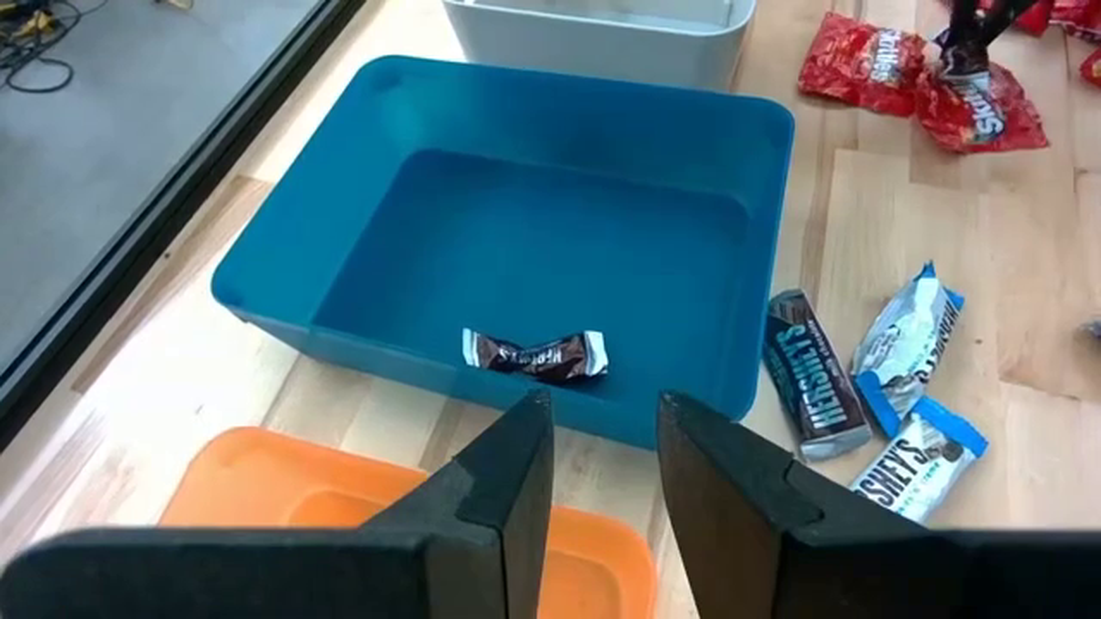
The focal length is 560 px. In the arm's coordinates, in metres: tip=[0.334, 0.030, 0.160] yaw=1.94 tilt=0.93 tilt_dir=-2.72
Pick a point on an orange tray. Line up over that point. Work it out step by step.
Orange tray: at (344, 499)
Where the gripper would land: (608, 528)
Error right in the picture ≈ -0.128 m
Error up in the picture ≈ 0.029 m
Picture right, in the arm's axes = (cos(yaw), sin(yaw)) = (cos(1.94), sin(1.94)) = (-0.361, 0.933)
Picture up, in the arm's axes = (-sin(yaw), cos(yaw)) = (-0.933, -0.361)
Move = error right × picture right + error up × picture up = -0.128 × (-0.361, 0.933) + 0.029 × (-0.933, -0.361) = (0.019, -0.130) m
Target = tip + move = (0.334, 0.030) + (0.019, -0.130) = (0.353, -0.100) m
Length of the move = √(0.019² + (-0.130)²) = 0.131 m
Already lined up (within 0.02 m)? 0.131 ≥ 0.02, so no
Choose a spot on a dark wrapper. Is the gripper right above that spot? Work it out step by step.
Dark wrapper: at (535, 355)
Where the gripper would land: (608, 528)
Error right in the picture ≈ -0.032 m
Error up in the picture ≈ 0.094 m
Picture right, in the arm's axes = (cos(yaw), sin(yaw)) = (cos(1.94), sin(1.94)) = (-0.361, 0.933)
Picture up, in the arm's axes = (-sin(yaw), cos(yaw)) = (-0.933, -0.361)
Move = error right × picture right + error up × picture up = -0.032 × (-0.361, 0.933) + 0.094 × (-0.933, -0.361) = (-0.076, -0.064) m
Target = tip + move = (0.334, 0.030) + (-0.076, -0.064) = (0.258, -0.034) m
Length of the move = √((-0.076)² + (-0.064)²) = 0.099 m
Lined up (within 0.02 m)? 0.099 ≥ 0.02, so no
